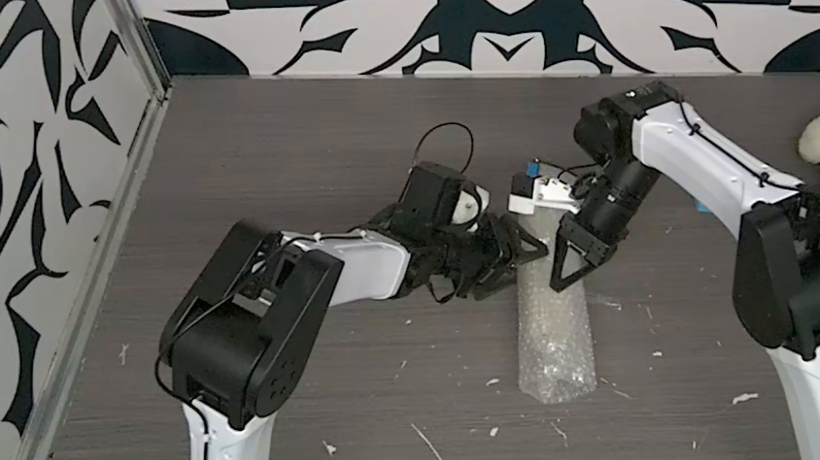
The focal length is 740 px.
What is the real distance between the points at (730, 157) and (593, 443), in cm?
39.6
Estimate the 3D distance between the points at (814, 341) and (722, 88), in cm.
70.2
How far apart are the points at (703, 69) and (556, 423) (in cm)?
67.5
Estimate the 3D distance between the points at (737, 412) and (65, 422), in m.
0.80
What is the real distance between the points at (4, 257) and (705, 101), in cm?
103.3
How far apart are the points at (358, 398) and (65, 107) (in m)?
0.57
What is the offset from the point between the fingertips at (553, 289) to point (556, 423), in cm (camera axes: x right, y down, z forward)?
0.2, 15.6, -1.8
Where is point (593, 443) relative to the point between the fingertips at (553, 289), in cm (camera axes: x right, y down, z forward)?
4.3, 17.4, -3.1
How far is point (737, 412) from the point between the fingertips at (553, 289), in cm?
26.4
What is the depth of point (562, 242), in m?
0.86
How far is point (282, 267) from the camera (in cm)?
58.5
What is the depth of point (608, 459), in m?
0.85
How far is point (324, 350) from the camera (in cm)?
57.2
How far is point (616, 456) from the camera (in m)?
0.85
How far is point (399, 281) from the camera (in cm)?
73.0
